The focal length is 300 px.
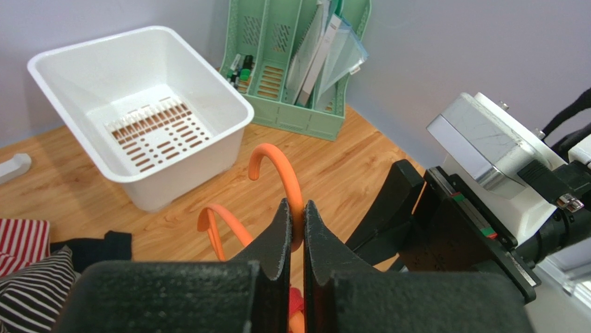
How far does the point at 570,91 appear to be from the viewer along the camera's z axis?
1.797 ft

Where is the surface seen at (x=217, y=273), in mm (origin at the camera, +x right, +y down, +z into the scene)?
(-9, 12, 33)

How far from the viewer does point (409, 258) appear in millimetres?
225

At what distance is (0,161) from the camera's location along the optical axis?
60.7 cm

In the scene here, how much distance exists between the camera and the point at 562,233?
18.3cm

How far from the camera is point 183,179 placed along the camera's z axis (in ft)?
1.860

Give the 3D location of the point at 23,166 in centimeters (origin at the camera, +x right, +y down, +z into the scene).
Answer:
(-52.9, 0.0, 59.2)

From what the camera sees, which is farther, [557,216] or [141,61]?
[141,61]

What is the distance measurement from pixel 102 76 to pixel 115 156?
183 millimetres

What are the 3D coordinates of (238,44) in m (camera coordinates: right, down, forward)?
(-0.167, -0.357, 0.893)

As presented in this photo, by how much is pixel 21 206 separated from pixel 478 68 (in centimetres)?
94.9

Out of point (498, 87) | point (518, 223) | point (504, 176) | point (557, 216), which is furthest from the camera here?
point (498, 87)

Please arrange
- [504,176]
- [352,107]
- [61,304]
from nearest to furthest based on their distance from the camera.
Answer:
[504,176], [61,304], [352,107]

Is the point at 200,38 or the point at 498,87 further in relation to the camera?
the point at 200,38

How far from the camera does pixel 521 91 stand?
60.2 cm

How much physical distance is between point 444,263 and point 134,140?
664 millimetres

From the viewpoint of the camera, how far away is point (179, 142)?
2.253 feet

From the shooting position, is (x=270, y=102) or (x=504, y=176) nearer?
(x=504, y=176)

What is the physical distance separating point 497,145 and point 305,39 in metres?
0.735

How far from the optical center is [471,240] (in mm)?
163

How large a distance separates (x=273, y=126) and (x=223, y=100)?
0.600 feet

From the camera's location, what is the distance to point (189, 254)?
0.573m

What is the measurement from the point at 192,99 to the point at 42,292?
18.98 inches
